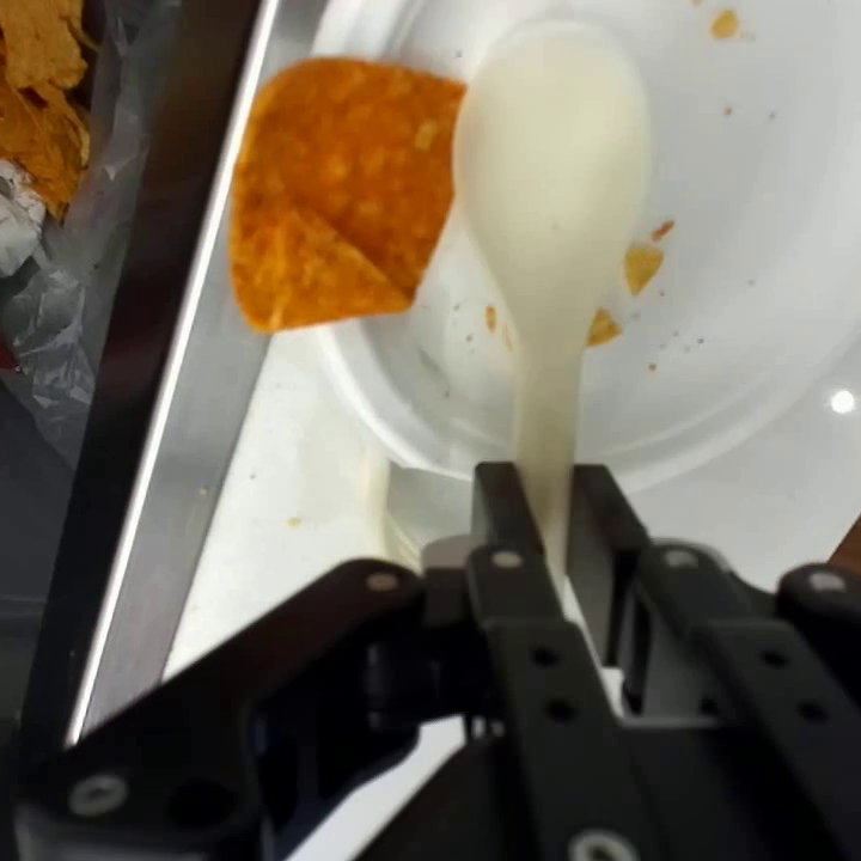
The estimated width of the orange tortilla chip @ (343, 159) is 4 cm.
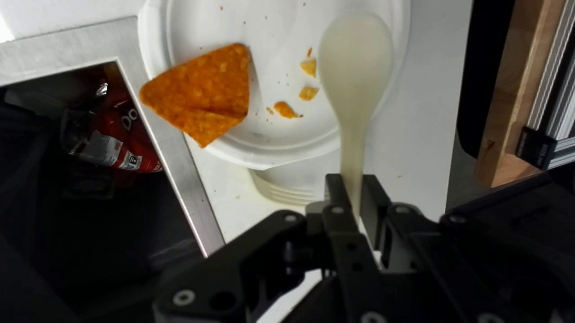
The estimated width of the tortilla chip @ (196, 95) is 5 cm.
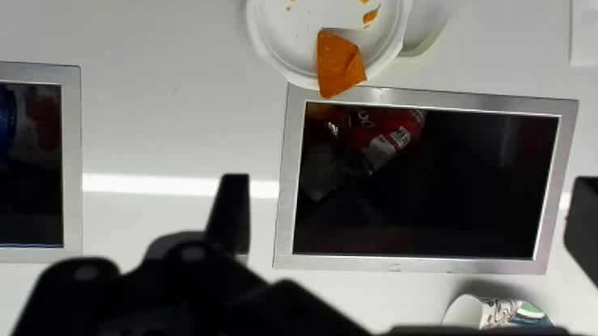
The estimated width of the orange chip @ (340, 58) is 4 cm.
